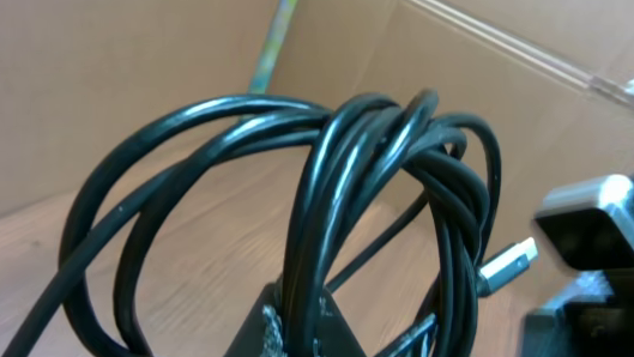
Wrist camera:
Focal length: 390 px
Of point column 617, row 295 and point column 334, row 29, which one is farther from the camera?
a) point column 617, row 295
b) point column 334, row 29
b
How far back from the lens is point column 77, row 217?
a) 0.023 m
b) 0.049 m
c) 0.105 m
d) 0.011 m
c
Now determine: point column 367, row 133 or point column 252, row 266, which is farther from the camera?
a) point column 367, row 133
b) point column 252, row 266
b
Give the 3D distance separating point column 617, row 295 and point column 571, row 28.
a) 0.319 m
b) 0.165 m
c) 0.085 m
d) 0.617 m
d
